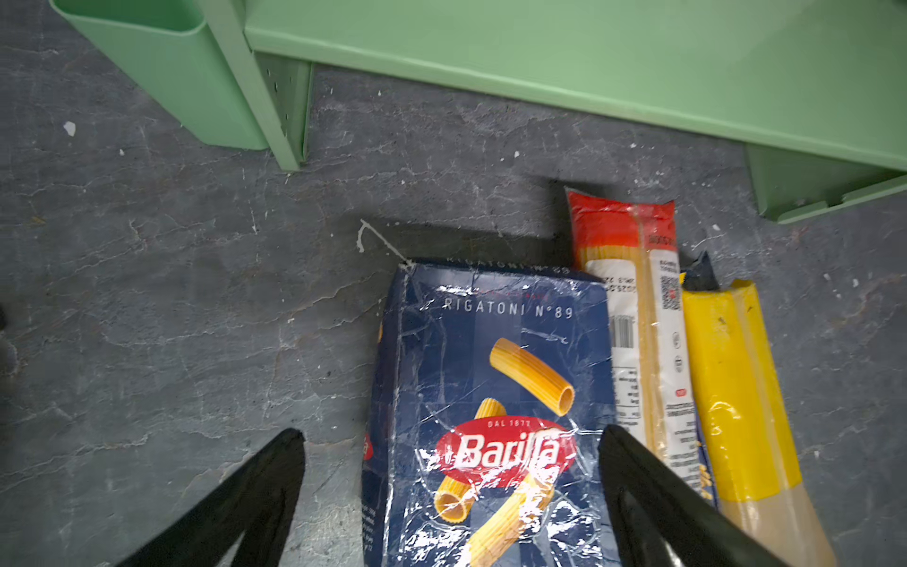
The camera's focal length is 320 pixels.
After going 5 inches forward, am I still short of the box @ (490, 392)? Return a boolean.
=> False
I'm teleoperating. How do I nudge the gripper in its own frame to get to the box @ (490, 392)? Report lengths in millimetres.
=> 24 millimetres right, 58 millimetres down and 77 millimetres forward
